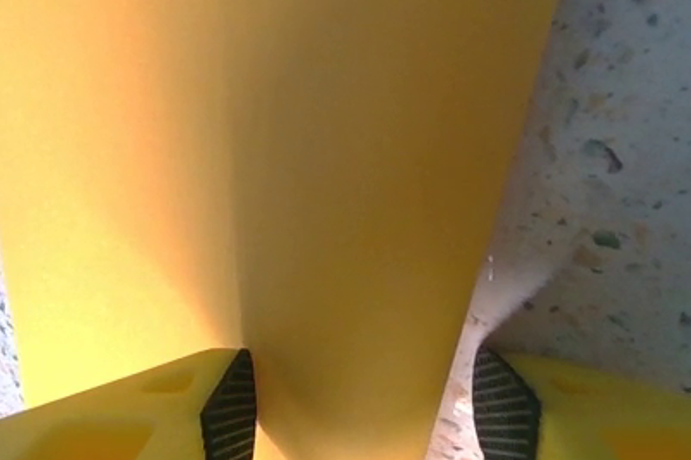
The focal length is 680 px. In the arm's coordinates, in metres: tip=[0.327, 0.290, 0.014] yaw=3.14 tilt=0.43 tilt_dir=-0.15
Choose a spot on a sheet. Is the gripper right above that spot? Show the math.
Sheet: pixel (273, 21)
Spot straight below the gripper: (380, 366)
Error right in the picture ≈ -0.013 m
Error up in the picture ≈ 0.049 m
Picture right, in the arm's axes = (cos(yaw), sin(yaw)) = (cos(3.14), sin(3.14)) = (-1.000, 0.002)
Picture up, in the arm's axes = (-sin(yaw), cos(yaw)) = (-0.002, -1.000)
Move = error right × picture right + error up × picture up = -0.013 × (-1.000, 0.002) + 0.049 × (-0.002, -1.000) = (0.013, -0.049) m
Target = tip + move = (0.327, 0.290) + (0.013, -0.049) = (0.340, 0.241) m
Distance to move = √(0.013² + (-0.049)²) = 0.051 m
Lined up (within 0.02 m)? 0.051 ≥ 0.02, so no
